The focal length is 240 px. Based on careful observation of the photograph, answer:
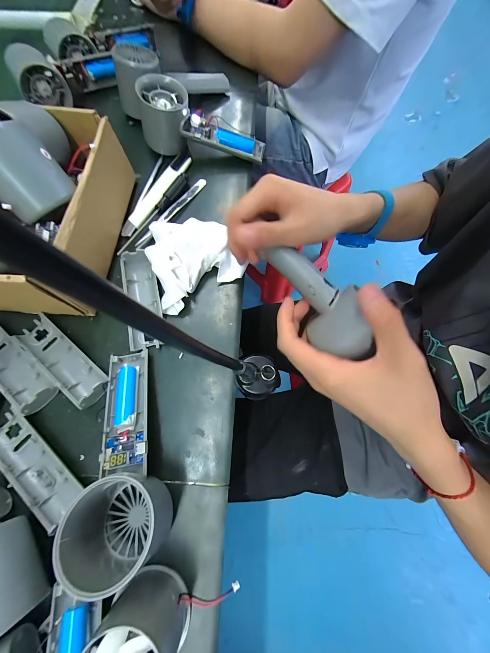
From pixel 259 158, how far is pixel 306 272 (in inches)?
8.30

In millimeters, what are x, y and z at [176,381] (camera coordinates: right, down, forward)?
(-66, 54, 226)

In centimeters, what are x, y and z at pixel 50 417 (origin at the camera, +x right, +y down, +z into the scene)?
(-17.6, 8.3, 21.2)

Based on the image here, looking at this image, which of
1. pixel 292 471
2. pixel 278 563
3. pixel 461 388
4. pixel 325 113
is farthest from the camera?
pixel 278 563

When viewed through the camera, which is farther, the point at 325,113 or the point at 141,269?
the point at 325,113

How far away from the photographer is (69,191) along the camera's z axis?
20.6 centimetres

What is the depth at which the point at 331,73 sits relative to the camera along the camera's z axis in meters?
0.45

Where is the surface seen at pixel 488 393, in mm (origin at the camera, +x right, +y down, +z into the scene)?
(219, 61, 212)

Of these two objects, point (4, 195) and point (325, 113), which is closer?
point (4, 195)

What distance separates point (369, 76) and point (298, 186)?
44.7 cm

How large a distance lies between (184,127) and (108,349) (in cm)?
28.3

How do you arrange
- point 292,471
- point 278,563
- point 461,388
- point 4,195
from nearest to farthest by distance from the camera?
point 4,195, point 461,388, point 292,471, point 278,563

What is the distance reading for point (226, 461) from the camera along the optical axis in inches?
8.06

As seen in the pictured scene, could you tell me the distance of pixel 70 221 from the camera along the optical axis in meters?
0.20

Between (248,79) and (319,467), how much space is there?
0.61 m

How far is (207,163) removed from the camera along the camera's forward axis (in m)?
0.34

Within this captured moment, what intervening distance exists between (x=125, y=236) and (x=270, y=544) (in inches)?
46.16

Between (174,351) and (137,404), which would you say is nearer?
(137,404)

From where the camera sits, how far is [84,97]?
354 mm

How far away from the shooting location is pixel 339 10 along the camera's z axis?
30.4cm

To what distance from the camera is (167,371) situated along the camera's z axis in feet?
0.75

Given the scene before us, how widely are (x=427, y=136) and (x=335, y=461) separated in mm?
2148

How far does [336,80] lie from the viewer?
456 millimetres
